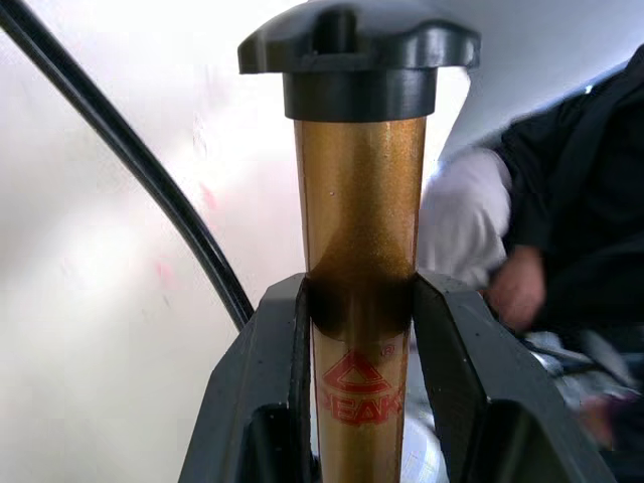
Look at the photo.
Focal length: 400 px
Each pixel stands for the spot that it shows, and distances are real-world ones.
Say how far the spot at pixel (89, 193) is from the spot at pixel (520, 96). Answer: about 98 centimeters
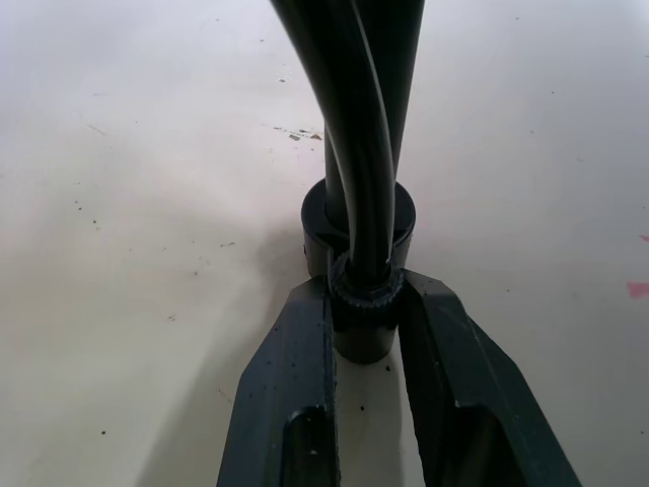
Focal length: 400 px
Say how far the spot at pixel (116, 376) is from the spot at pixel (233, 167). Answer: about 7 centimeters
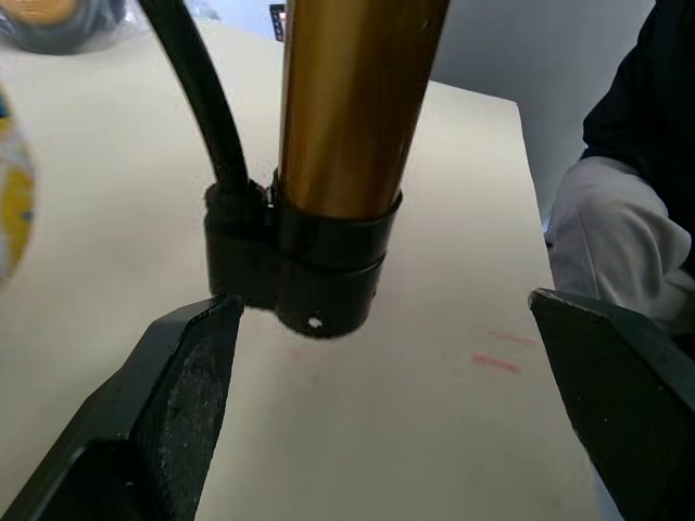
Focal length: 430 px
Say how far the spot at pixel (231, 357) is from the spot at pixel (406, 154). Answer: about 6 centimeters
